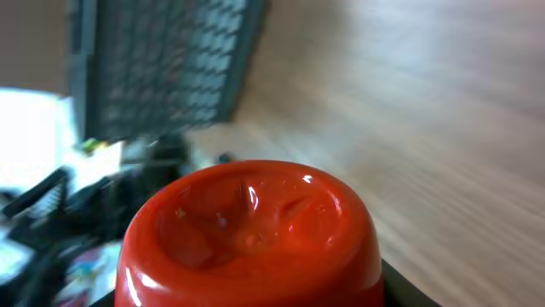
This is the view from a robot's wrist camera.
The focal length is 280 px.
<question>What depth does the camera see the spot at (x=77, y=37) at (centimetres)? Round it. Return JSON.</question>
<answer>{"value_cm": 38}</answer>
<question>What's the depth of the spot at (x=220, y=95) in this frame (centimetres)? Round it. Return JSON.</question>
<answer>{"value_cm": 55}</answer>
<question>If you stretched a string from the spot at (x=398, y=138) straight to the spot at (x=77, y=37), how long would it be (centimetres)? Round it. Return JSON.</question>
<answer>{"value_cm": 45}</answer>
